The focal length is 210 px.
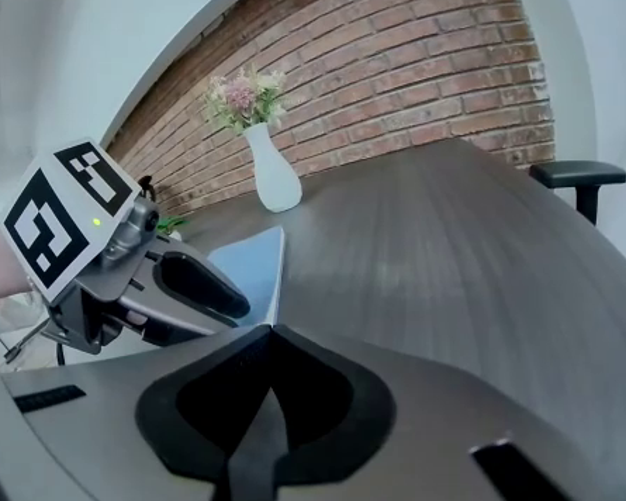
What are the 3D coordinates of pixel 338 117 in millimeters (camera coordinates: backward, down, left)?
(-611, -422, -94)

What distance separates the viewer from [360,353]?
83 millimetres

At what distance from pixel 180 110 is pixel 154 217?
97.9 cm

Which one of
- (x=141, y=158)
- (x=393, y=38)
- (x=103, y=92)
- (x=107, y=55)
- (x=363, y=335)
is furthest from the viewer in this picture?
(x=141, y=158)

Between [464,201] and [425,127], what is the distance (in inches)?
17.41

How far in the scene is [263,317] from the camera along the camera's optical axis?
0.21 m

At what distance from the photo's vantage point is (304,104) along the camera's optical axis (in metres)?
0.61

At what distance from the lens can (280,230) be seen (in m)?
0.38

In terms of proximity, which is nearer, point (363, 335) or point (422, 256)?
point (363, 335)

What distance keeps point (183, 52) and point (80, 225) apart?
101.8 centimetres

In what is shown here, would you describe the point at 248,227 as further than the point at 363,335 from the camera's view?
Yes

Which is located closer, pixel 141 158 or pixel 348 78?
pixel 348 78

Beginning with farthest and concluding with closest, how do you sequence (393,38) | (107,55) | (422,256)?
(107,55) > (393,38) > (422,256)

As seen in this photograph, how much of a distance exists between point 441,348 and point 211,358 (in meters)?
0.14

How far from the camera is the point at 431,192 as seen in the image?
12.57 inches

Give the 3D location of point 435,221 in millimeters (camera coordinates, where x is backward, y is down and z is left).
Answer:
(-251, -32, -152)

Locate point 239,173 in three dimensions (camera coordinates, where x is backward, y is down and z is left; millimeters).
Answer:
(-840, -330, 311)

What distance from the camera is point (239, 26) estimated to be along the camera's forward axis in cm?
47.6

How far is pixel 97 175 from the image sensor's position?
0.284 feet

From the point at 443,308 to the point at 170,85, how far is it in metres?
1.19

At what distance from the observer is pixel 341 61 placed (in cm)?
50.3

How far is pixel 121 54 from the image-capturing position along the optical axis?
47.3 centimetres

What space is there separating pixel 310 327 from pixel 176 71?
1.11 metres
